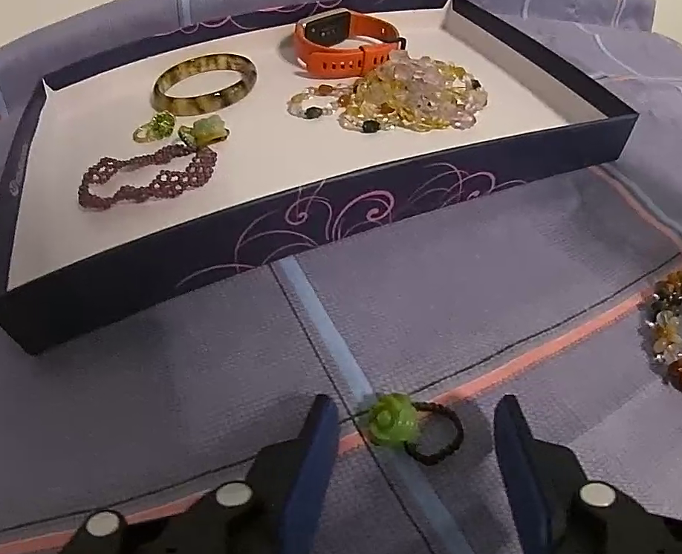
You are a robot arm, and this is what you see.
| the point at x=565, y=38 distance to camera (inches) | 12.6 |
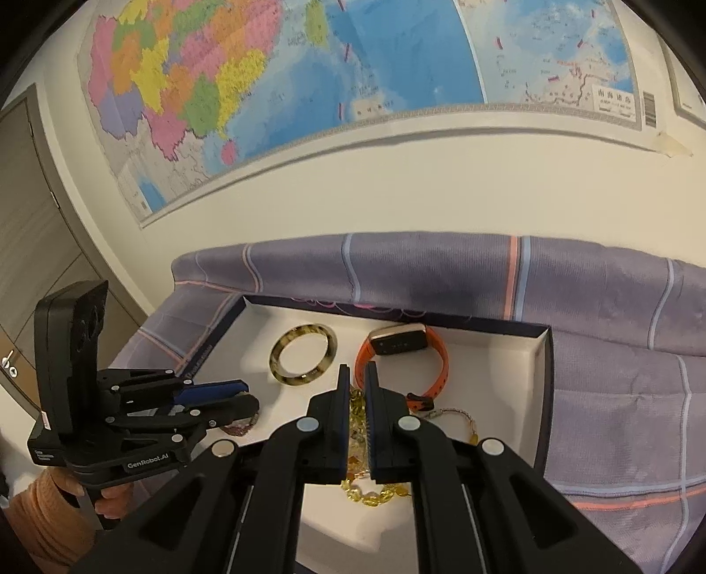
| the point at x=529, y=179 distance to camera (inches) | 6.4 |
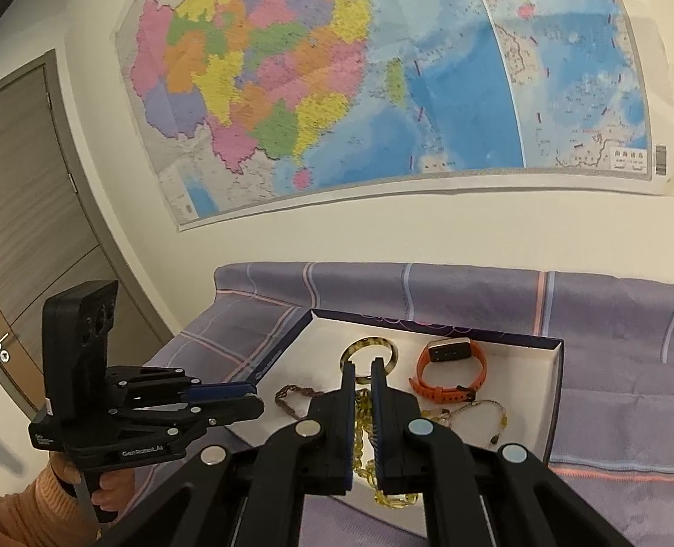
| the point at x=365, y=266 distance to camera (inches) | 16.3 |
